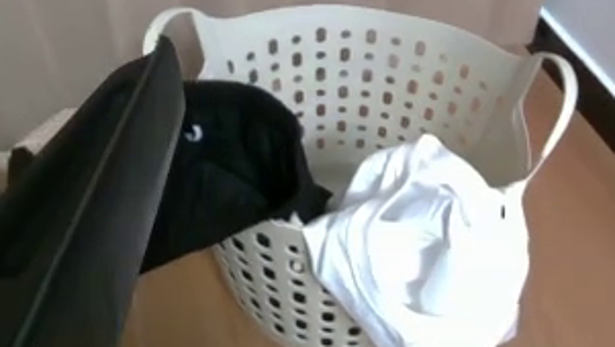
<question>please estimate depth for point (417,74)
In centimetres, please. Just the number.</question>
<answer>91.1</answer>
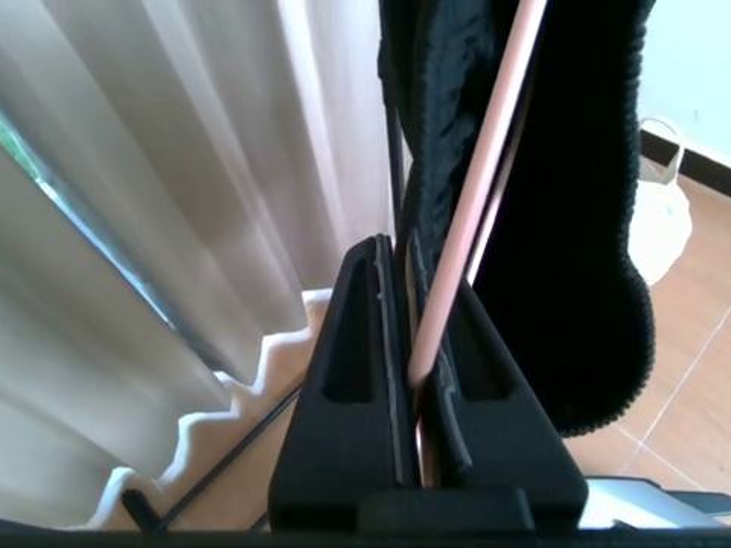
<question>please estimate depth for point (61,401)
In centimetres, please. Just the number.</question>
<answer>83.7</answer>
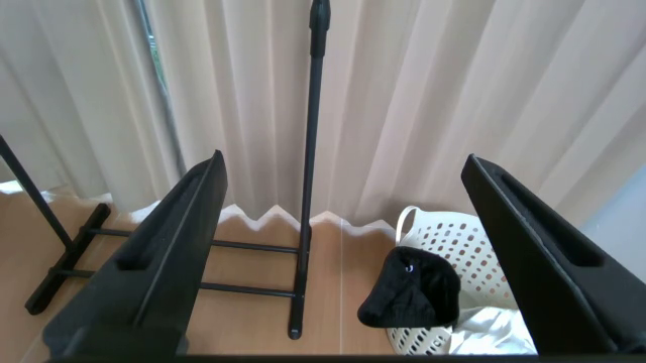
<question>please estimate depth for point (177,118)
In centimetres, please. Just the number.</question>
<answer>90.0</answer>
